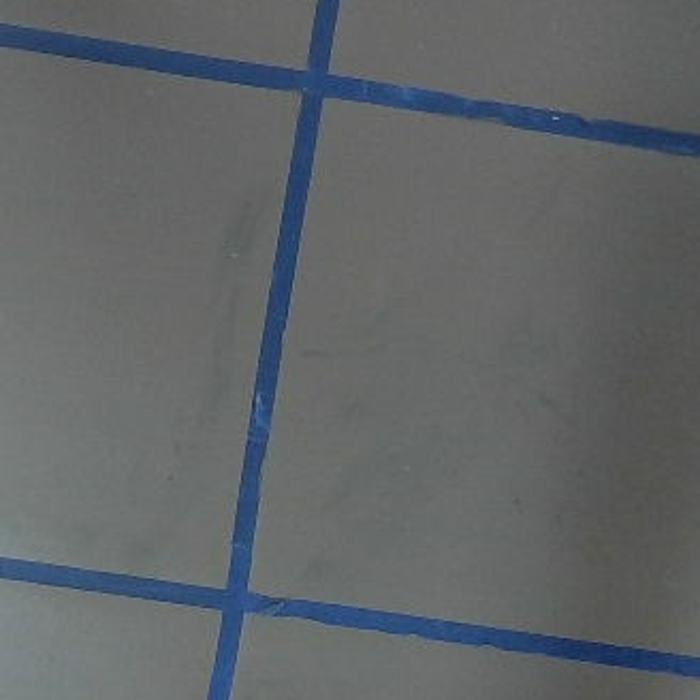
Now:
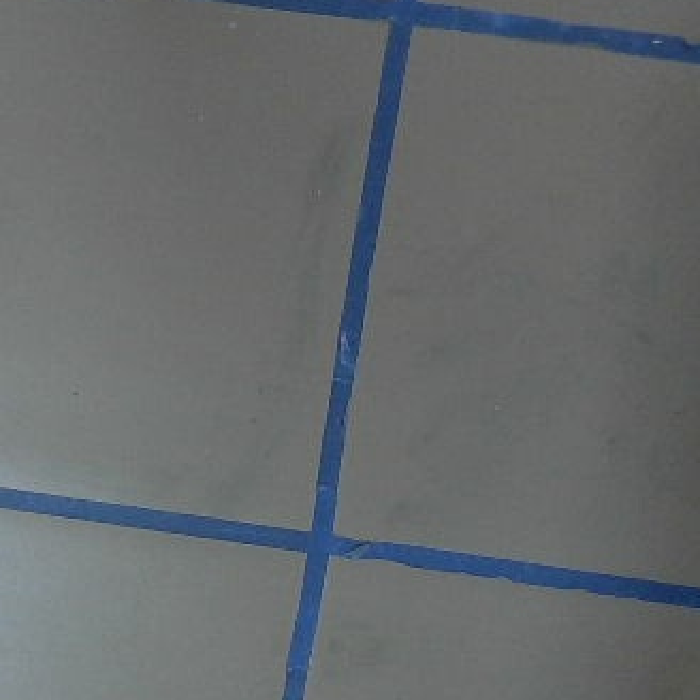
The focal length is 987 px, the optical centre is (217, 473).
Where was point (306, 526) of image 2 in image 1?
[221, 583]
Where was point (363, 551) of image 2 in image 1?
[278, 609]
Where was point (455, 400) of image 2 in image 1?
[367, 459]
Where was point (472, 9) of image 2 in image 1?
[381, 84]
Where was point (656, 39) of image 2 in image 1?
[555, 116]
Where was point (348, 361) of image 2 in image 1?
[263, 421]
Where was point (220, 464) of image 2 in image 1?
[136, 521]
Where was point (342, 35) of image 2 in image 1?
[256, 104]
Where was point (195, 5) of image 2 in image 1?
[112, 71]
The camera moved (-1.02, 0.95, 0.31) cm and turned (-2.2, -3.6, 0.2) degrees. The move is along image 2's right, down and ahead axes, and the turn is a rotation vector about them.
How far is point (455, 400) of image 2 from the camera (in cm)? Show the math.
Same point in image 1: (367, 459)
Lens distortion: small
Corrected for the turn = (367, 459) rotated by (2.2, 3.6, -0.2) degrees = (431, 420)
Shift in x = 431 − 455 = -24 px
Pixels from centre = 431 − 217 = 214 px
Depth = (focal length × move right − pixels from centre × move ahead) ÷ shift = (987 × (-1.02) − 214 × 0.31) ÷ (-24) = (-1006.74 − 66.34) ÷ (-24) = -1073.08 ÷ (-24) = 44.7 cm
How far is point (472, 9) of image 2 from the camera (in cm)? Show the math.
Same point in image 1: (381, 84)
Lens distortion: small
Corrected for the turn = (381, 84) rotated by (2.2, 3.6, -0.2) degrees = (447, 34)
Shift in x = 447 − 472 = -25 px
Pixels from centre = 447 − 217 = 230 px
Depth = (focal length × move right − pixels from centre × move ahead) ÷ shift = (987 × (-1.02) − 230 × 0.31) ÷ (-25) = (-1006.74 − 71.3) ÷ (-25) = -1078.04 ÷ (-25) = 43.1 cm
